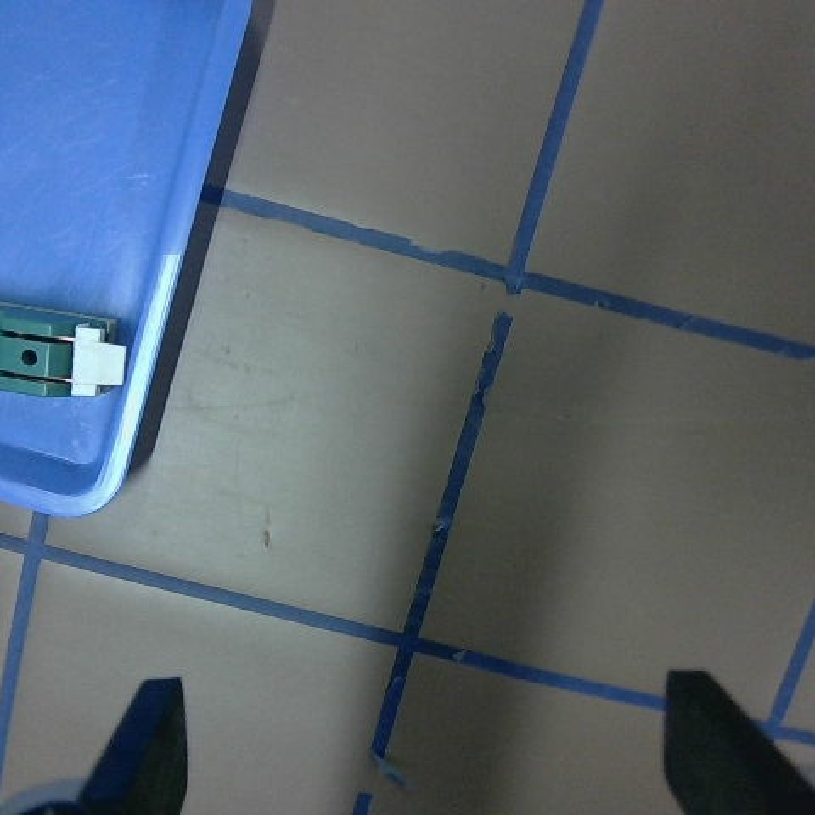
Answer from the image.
In your own frame, how far and which ways do you need to move to touch the blue tray near (11, 151)? Answer: Left: 21.1 cm, up: 17.0 cm and forward: 30.5 cm
